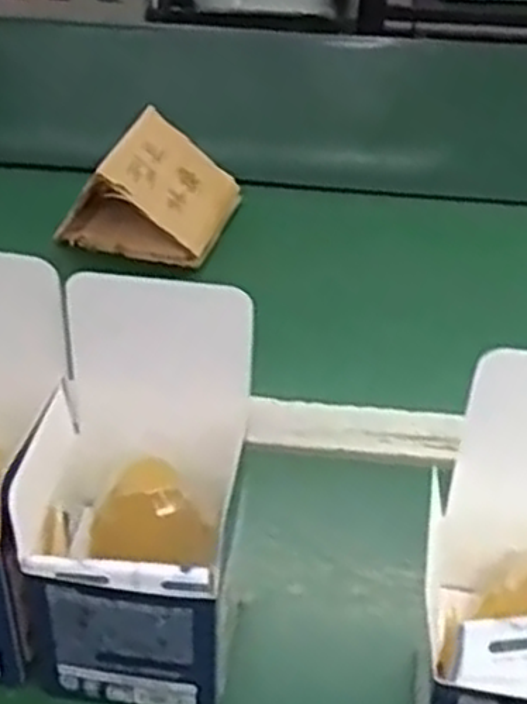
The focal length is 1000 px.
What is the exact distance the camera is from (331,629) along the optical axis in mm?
539

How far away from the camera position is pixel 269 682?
537 millimetres

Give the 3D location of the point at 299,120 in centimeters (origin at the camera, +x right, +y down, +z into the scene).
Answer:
(3.3, -21.2, 90.6)

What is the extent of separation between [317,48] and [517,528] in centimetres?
62.0

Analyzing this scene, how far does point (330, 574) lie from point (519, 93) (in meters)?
0.571

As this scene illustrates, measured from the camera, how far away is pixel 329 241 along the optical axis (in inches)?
32.59

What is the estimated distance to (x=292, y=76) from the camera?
3.028ft

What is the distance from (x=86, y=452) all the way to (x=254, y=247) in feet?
1.200

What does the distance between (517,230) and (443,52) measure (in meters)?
0.231

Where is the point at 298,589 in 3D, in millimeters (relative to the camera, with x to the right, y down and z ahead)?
(18, 123, 529)

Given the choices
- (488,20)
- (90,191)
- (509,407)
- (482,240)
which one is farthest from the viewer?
(488,20)

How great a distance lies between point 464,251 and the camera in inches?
33.51

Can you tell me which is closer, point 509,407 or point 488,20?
point 509,407

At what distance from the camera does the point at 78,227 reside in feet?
2.457

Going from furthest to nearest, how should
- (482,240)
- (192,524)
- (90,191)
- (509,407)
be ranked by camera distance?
(482,240) > (90,191) > (192,524) > (509,407)

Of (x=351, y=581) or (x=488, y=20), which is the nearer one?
(x=351, y=581)

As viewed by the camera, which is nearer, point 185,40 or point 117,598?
point 117,598

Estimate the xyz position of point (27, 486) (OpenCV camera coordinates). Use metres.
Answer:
(-0.098, 0.056, 0.415)

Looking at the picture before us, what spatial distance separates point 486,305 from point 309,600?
0.408m

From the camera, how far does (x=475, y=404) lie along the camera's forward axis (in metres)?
0.399

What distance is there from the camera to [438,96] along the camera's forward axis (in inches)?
36.13

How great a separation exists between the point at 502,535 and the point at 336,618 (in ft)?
0.452

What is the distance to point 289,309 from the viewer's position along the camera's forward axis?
2.732 feet
